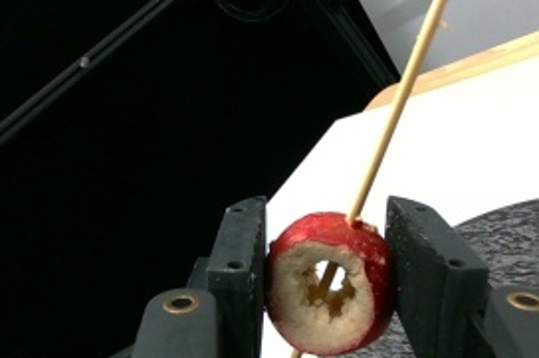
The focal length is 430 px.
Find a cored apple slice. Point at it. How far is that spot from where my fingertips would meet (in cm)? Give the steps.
Where the fingertips would meet: pixel (322, 232), depth ≈ 11.2 cm
Cored apple slice: pixel (327, 321), depth ≈ 9.5 cm
Forward = object depth − fingertip depth = 9.5 − 11.2 = -1.7 cm
Right of the fingertips ≈ 0.0 cm
Down from the fingertips ≈ 1.9 cm
Straight-line distance = √(forward² + right² + down²) = √((-1.7)² + 0.0² + 1.9²) = 2.5 cm
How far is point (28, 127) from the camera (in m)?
1.154
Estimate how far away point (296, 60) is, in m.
1.560
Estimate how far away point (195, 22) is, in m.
1.374
